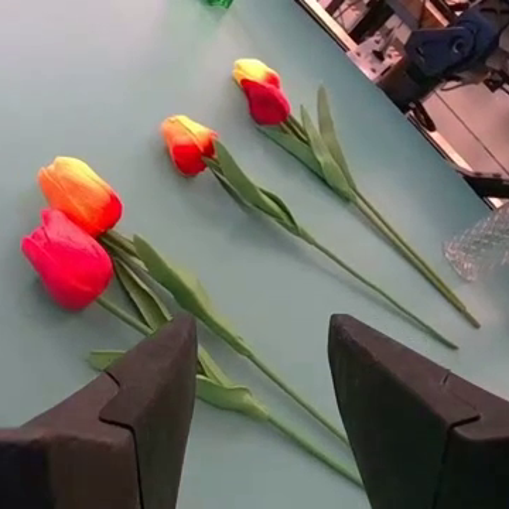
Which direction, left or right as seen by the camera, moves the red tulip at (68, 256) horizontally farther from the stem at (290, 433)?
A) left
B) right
A
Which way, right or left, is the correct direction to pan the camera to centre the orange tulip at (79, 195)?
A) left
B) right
A
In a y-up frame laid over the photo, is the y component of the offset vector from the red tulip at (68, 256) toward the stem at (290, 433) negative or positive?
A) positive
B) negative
B
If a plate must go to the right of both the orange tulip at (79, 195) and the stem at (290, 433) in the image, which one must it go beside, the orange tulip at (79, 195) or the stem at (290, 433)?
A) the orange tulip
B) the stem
B
